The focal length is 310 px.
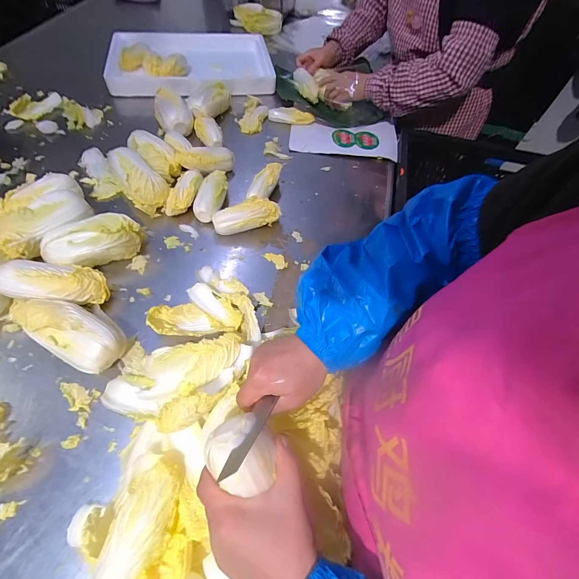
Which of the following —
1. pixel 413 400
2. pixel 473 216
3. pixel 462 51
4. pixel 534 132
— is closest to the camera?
pixel 413 400

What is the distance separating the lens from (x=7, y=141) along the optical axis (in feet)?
2.247

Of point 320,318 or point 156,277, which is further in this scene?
point 156,277

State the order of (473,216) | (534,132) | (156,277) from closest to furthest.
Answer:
(473,216) < (156,277) < (534,132)

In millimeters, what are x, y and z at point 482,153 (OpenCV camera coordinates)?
(513, -361, 815)

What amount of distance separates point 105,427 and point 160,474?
0.476 ft

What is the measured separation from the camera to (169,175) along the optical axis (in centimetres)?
63.4

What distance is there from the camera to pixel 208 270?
0.561 m

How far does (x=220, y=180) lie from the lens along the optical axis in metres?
0.634

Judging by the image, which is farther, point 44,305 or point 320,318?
point 44,305

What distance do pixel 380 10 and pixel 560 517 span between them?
1.145 meters

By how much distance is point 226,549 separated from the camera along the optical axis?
247mm

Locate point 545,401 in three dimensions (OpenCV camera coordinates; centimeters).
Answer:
(11.1, 4.9, 13.3)

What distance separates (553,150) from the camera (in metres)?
1.349

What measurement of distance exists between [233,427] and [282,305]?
0.279 meters

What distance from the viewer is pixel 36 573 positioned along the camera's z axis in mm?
348

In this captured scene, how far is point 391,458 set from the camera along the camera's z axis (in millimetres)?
209

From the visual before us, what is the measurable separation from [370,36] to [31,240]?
3.298 ft

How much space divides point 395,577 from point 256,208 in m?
0.548

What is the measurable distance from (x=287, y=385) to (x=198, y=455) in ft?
0.549

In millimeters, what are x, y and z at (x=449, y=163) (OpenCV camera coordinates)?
(457, -362, 880)

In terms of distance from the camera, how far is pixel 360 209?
68.6 centimetres
